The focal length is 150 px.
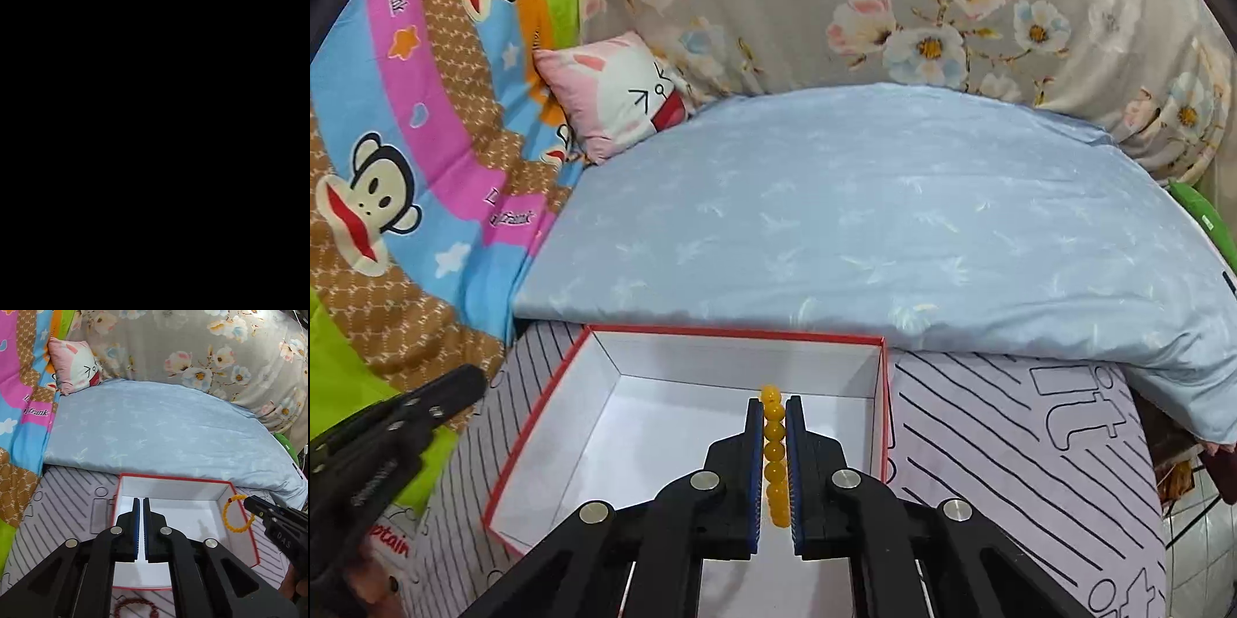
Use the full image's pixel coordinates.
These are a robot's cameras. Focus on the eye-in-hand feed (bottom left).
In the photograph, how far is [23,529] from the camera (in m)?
0.168

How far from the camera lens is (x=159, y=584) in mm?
169

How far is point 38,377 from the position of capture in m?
0.353

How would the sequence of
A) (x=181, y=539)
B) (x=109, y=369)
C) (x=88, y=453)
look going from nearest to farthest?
(x=181, y=539) → (x=88, y=453) → (x=109, y=369)

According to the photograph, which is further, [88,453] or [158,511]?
[88,453]

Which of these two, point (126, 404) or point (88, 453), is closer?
point (88, 453)

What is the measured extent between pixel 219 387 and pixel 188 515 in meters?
1.012

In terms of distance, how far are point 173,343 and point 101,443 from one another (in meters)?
0.828

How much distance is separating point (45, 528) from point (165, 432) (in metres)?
0.401

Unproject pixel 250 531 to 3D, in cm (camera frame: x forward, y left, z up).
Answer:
(19.6, -17.3, -11.7)

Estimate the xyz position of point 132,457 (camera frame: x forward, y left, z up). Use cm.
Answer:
(32.7, 4.9, 1.6)

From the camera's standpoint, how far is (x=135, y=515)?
0.316 ft

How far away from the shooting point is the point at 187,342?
66.9 centimetres

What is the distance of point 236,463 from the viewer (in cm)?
39.9

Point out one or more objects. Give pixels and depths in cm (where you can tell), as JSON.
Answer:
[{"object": "open white box", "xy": [244, 516], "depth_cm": 22.2}, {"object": "striped sheet", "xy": [65, 507], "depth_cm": 23.3}, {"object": "dark red bead bracelet", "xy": [136, 607]}]

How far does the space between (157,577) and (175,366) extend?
105.6cm

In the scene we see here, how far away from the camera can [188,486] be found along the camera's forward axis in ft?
0.914

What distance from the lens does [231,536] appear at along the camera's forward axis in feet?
0.798
